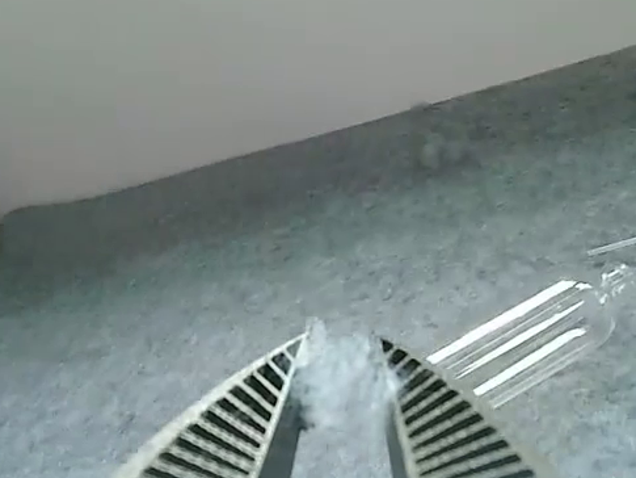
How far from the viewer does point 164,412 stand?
1.143ft

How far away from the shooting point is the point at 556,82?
0.45 m

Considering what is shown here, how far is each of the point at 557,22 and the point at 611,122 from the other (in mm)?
100

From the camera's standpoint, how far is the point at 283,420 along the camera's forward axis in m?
0.11

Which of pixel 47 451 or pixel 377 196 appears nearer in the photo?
pixel 47 451

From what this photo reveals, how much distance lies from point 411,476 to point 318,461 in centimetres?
21.1

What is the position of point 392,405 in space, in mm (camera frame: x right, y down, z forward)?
(14, 30, 106)

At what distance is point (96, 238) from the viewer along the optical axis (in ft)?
1.72

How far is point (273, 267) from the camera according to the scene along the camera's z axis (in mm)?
410

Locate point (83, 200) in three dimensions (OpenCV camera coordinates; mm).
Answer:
(-227, -37, 590)

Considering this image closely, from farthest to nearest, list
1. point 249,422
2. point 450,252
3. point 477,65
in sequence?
point 477,65 → point 450,252 → point 249,422

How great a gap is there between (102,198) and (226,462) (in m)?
0.52

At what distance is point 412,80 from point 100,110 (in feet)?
0.90

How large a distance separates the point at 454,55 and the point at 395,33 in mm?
50

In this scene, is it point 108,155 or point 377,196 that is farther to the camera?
point 108,155

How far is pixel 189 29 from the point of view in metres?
0.47

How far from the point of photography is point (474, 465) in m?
0.09

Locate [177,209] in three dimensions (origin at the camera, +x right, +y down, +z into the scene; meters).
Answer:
(-0.119, -0.025, 0.513)

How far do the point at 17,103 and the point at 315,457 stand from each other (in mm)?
424

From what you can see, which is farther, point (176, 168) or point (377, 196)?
point (176, 168)

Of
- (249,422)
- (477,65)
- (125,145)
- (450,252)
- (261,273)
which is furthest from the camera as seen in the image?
(125,145)

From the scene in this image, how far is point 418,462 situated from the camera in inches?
3.61

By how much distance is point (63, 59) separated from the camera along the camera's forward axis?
505mm
